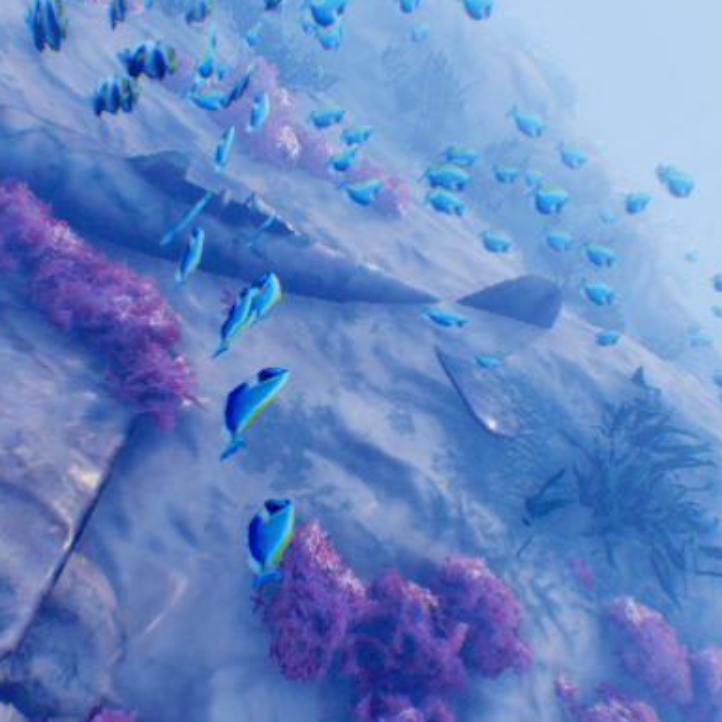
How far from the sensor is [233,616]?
6.37m

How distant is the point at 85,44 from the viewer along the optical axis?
33.6 ft

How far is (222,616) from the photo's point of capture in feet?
20.8

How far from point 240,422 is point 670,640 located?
317 inches

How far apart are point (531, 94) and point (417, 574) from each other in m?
16.4

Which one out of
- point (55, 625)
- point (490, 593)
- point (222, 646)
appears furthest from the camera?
point (490, 593)

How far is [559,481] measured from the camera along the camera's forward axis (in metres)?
8.81

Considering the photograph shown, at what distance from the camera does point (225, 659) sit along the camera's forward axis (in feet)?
20.1

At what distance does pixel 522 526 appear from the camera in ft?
27.8

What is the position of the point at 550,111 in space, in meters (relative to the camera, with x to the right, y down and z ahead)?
(5.71, -7.61, 19.28)

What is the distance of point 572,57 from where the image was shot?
202ft

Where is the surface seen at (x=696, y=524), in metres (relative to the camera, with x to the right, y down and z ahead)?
(5.25, 2.60, 9.91)

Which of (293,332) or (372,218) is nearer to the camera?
(293,332)

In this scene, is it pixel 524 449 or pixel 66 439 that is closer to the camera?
pixel 66 439

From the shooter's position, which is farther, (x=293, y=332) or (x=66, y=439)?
(x=293, y=332)

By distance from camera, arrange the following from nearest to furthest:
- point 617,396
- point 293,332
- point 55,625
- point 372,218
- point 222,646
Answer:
point 55,625 → point 222,646 → point 293,332 → point 617,396 → point 372,218

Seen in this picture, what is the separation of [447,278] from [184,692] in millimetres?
7903

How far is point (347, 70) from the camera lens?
56.3ft

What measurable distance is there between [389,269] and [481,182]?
24.1 feet

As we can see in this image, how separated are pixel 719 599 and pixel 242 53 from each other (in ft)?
47.3

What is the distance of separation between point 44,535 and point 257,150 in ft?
27.4

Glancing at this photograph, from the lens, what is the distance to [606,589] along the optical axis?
8791 millimetres

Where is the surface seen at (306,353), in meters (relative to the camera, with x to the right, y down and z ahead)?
(-0.81, -0.10, 8.65)
